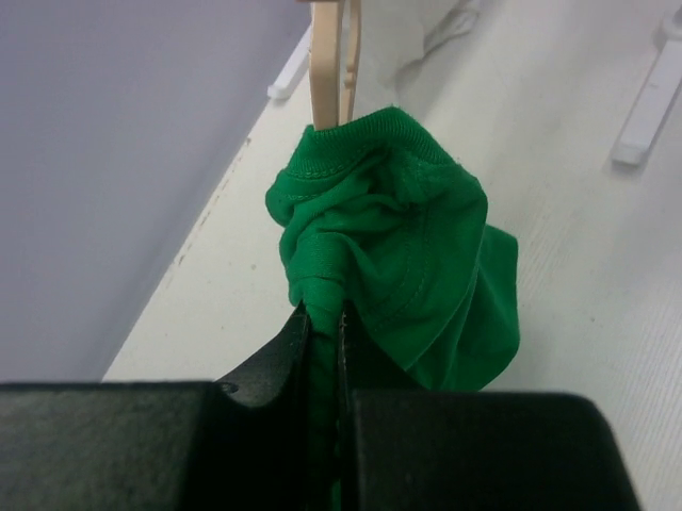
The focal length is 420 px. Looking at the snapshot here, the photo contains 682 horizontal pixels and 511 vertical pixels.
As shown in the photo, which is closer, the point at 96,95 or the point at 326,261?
the point at 326,261

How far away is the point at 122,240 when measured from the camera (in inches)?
25.68

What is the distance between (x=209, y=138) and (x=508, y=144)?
0.483 metres

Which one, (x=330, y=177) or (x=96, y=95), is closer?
(x=330, y=177)

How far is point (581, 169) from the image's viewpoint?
0.472m

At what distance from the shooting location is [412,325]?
153 millimetres

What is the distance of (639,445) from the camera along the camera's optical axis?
14.49 inches

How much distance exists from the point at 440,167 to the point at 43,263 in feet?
2.081

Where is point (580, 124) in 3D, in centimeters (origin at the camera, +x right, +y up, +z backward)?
(27.8, 16.1, -49.1)

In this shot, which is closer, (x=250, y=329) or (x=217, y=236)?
(x=250, y=329)

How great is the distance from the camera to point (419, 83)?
610 mm

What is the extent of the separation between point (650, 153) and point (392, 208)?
44.9 cm

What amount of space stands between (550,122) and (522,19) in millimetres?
181

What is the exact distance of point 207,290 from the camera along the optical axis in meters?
0.643

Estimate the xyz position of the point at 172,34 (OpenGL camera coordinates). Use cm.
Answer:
(-25.6, 32.6, -59.8)

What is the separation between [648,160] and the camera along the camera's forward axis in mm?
446

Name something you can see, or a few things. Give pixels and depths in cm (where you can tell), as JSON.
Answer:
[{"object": "green t-shirt", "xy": [394, 245], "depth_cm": 14.6}, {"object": "hanger", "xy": [331, 64]}]

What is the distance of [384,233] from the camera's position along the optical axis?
14.4 centimetres
